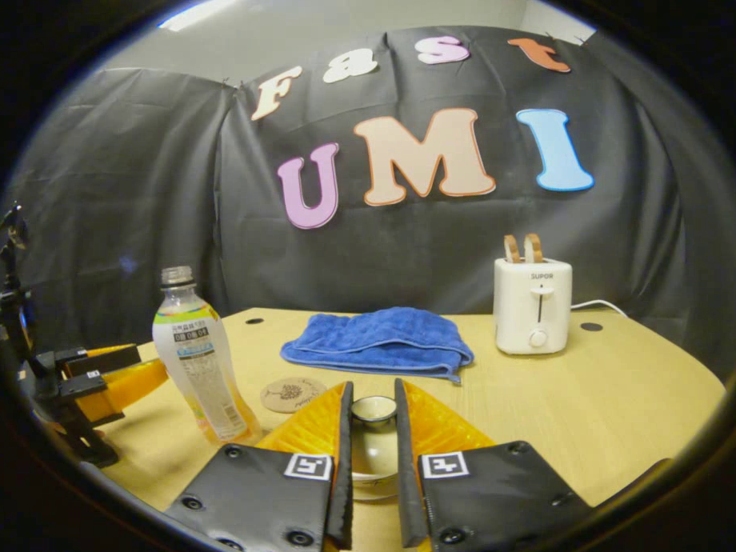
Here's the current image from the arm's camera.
Operator: Check if pixel [215, 358] is closer to camera than pixel [199, 206].
Robot: Yes.
Operator: Check if pixel [265, 290] is closer to camera than pixel [572, 382].
Robot: No.
Operator: Check if pixel [542, 230] is closer to camera than pixel [296, 145].
Robot: Yes.
Operator: what is distance of pixel [300, 196] to the camera
Round it. Don't use digits.
Robot: Eighty-five centimetres.
